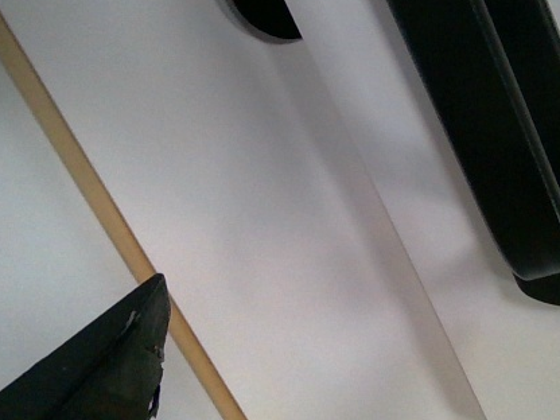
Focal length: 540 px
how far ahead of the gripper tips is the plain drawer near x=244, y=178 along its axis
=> roughly 6.7cm
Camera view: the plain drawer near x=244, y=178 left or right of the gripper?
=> left
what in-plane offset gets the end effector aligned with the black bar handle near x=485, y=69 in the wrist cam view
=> 2.0cm to the right, 3.5cm up
